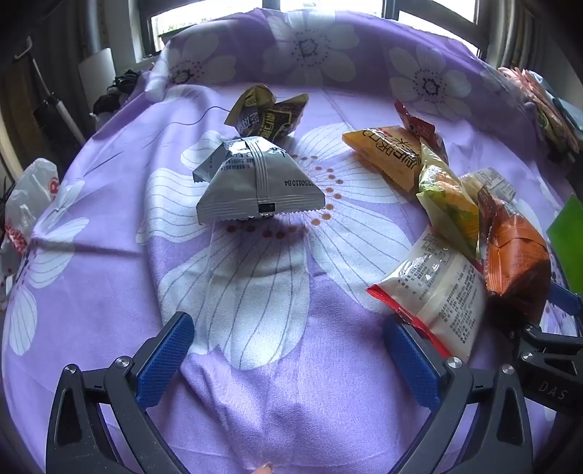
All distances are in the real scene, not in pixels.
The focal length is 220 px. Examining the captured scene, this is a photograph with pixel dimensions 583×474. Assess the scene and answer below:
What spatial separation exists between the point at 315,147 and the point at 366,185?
6.9 centimetres

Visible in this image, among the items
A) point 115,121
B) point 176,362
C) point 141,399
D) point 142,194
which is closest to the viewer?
point 141,399

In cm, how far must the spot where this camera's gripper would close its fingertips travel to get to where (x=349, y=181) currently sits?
11.0

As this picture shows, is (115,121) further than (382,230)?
Yes

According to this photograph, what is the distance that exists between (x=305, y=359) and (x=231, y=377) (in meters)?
0.033

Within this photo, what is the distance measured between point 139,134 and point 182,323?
0.932 ft

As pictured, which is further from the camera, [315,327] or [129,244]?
[129,244]

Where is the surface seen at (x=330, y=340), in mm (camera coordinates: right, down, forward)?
(19, 42, 97)

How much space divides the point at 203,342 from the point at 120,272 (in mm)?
81

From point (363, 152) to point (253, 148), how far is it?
0.112m

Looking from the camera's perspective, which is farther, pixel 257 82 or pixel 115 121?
pixel 257 82

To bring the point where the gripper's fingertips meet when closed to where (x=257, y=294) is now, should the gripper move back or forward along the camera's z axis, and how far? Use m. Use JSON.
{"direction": "back", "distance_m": 0.020}

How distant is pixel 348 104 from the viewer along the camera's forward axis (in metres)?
0.286

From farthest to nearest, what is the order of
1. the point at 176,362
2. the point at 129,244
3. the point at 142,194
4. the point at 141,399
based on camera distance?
the point at 142,194 > the point at 129,244 > the point at 176,362 > the point at 141,399

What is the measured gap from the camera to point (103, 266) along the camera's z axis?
116 mm

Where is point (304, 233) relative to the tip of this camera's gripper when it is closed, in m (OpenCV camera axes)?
(0.010, -0.044, 0.006)

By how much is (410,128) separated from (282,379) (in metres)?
0.230

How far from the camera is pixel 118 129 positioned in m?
0.248

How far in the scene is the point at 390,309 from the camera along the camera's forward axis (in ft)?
0.350

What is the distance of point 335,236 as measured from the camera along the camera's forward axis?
0.137m

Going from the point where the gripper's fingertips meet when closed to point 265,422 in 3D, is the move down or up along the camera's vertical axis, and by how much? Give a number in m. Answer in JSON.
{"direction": "down", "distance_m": 0.027}

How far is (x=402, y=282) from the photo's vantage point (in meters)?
0.102

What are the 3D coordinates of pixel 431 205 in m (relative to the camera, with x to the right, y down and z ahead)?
(0.091, -0.028, 0.121)

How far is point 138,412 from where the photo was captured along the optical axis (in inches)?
1.55

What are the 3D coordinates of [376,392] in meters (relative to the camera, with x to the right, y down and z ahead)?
(0.039, 0.064, 0.080)

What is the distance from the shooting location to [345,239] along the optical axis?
0.136m

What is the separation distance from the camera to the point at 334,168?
0.181 m
